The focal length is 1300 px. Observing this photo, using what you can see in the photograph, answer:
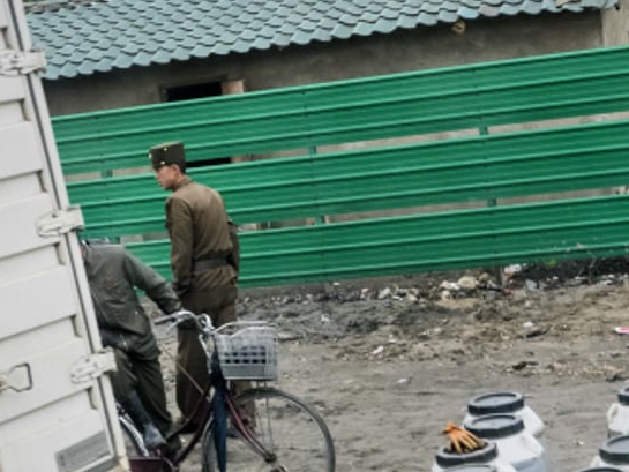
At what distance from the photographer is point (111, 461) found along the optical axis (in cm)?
536

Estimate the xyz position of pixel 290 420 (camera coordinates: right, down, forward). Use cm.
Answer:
(-14, 105, 735)

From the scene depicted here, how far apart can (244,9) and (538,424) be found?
11.4m

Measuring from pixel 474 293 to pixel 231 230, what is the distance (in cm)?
489

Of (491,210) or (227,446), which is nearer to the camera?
(227,446)

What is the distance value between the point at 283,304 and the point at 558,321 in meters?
3.41

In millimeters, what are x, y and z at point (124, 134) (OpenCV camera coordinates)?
(-2124, -1128, 14686)

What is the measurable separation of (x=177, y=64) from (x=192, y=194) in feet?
28.3

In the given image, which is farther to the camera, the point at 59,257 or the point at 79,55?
the point at 79,55

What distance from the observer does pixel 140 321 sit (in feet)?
25.2

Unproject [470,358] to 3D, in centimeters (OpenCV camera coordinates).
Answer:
(132, 104, 1094)

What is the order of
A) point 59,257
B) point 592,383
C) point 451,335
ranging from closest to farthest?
point 59,257 < point 592,383 < point 451,335

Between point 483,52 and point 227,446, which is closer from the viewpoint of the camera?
point 227,446

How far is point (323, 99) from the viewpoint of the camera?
44.9 ft

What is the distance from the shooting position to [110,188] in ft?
48.7

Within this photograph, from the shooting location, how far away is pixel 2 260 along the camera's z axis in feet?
16.6

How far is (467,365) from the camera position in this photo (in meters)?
10.7

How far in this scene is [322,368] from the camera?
1138 centimetres

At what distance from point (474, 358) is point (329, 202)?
3.43m

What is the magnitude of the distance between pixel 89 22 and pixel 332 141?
6.19 meters

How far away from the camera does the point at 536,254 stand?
1301 cm

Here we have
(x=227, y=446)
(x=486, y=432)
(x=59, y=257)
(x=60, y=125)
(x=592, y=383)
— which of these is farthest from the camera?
(x=60, y=125)

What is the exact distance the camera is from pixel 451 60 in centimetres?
1550
